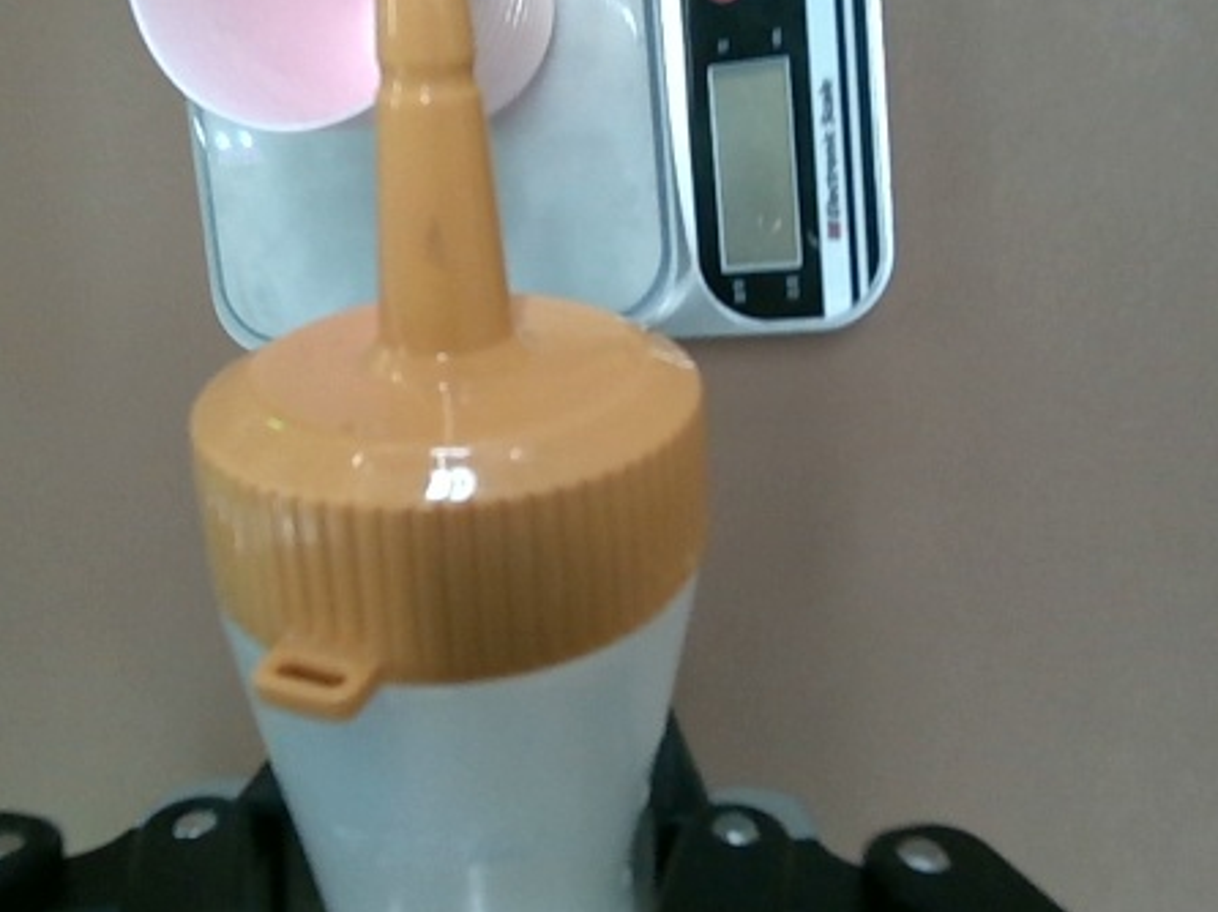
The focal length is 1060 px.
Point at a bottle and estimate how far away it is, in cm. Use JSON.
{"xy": [451, 473], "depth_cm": 8.4}
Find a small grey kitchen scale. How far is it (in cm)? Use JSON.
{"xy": [689, 157], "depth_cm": 28.4}
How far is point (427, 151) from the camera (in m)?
0.096
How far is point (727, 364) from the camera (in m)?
0.312
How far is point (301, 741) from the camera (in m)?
0.098
